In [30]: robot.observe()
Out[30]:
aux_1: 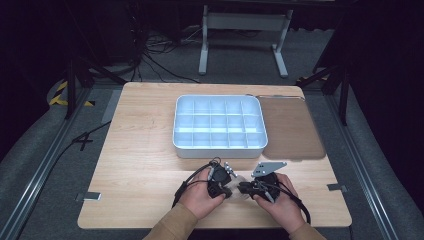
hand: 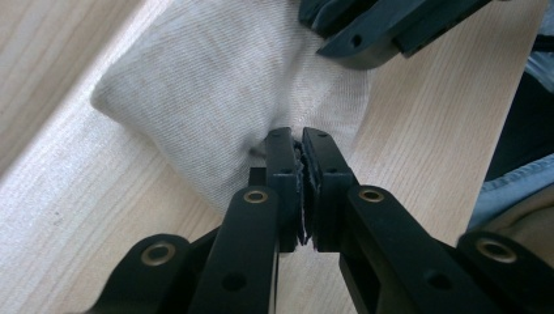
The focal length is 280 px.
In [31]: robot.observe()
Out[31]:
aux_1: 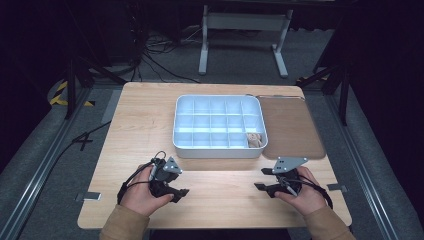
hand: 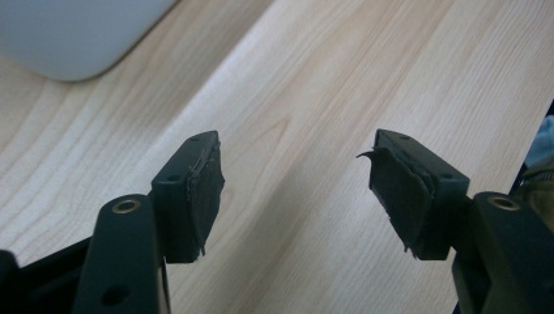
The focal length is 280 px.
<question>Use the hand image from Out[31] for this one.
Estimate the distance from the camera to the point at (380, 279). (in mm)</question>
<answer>approximately 142mm</answer>
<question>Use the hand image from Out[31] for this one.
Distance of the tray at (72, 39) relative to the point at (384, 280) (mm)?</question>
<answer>approximately 185mm</answer>
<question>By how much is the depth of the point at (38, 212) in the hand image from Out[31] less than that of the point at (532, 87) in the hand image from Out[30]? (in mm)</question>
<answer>93mm</answer>
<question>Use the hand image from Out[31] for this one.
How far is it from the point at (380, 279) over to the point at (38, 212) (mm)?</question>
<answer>approximately 173mm</answer>
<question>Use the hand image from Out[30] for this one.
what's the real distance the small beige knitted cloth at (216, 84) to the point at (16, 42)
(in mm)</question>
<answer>approximately 83mm</answer>
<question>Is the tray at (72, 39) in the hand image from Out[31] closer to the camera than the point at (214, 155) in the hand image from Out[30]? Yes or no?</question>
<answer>no</answer>
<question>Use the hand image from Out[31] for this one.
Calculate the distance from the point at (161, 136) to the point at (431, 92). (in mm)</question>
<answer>approximately 158mm</answer>
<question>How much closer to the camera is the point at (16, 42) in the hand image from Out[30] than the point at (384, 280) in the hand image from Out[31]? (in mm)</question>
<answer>39mm</answer>
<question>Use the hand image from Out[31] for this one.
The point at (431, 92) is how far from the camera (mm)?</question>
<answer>approximately 169mm</answer>
